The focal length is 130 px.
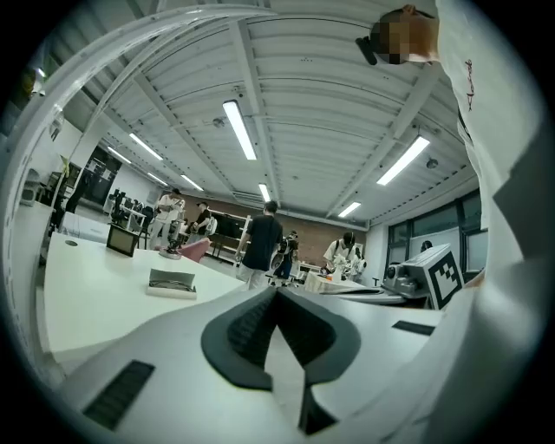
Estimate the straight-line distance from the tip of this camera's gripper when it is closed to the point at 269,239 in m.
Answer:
1.444

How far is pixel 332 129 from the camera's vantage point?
5.528 feet

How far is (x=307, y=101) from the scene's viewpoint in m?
1.379

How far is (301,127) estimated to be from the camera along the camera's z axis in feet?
5.991

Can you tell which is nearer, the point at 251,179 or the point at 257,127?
the point at 257,127

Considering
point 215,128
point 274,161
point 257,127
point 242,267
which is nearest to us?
point 242,267

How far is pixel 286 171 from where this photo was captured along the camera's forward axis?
10.154ft

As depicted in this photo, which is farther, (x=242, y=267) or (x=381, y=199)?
(x=381, y=199)

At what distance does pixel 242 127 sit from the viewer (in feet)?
5.444

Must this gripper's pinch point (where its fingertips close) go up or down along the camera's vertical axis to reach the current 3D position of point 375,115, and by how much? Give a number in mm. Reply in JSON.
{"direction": "up", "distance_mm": 1466}

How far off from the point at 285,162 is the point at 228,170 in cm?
189.4

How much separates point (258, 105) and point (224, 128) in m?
1.090

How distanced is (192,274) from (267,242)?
112.6 centimetres

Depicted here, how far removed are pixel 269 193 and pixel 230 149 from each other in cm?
174.2

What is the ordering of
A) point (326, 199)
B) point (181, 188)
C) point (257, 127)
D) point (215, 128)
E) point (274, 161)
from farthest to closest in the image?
point (181, 188), point (326, 199), point (274, 161), point (215, 128), point (257, 127)

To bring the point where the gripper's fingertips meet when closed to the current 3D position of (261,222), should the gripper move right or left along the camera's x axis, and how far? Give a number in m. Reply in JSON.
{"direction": "left", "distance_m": 0.186}

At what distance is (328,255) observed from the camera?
1.842 metres

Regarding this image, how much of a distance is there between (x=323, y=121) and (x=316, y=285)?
2.070 metres

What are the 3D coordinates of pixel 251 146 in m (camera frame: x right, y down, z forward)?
(-0.427, -1.267, 2.025)

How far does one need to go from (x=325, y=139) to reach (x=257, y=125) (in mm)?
1126

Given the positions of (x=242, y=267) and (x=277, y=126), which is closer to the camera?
(x=242, y=267)

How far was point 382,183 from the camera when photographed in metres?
1.973

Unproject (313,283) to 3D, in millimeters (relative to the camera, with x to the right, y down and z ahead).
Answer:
(451, 760, 1461)

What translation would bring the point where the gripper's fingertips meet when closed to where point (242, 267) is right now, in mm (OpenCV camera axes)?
(-416, 515, 1388)

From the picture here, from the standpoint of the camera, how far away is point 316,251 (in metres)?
4.507

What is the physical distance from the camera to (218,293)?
1.535 ft

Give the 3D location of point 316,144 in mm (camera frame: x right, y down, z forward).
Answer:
(724, -1357, 2077)
